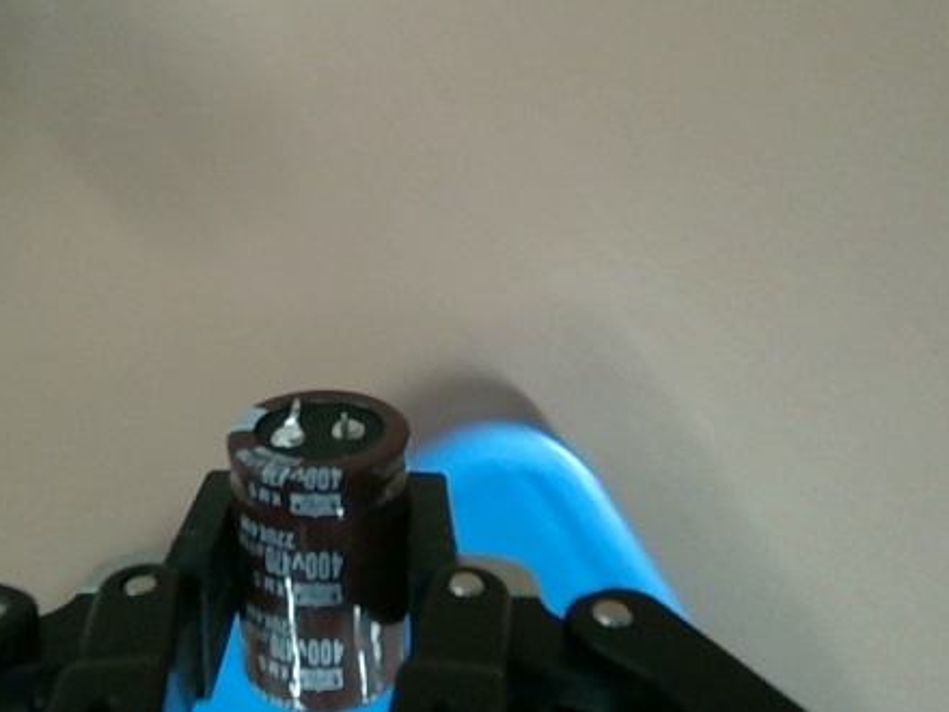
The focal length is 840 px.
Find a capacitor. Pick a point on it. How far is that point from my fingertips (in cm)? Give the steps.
Where the fingertips would meet: pixel (323, 549), depth ≈ 16.4 cm
Capacitor: pixel (318, 551), depth ≈ 12.6 cm
Forward = object depth - fingertip depth = 12.6 - 16.4 = -3.8 cm
Right of the fingertips ≈ 0.2 cm
Down from the fingertips ≈ -1.4 cm
Distance = √(forward² + right² + down²) = √((-3.8)² + 0.2² + (-1.4)²) = 4.1 cm
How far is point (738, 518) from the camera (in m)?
0.335
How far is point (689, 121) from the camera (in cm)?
31.2
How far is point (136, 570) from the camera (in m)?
0.120
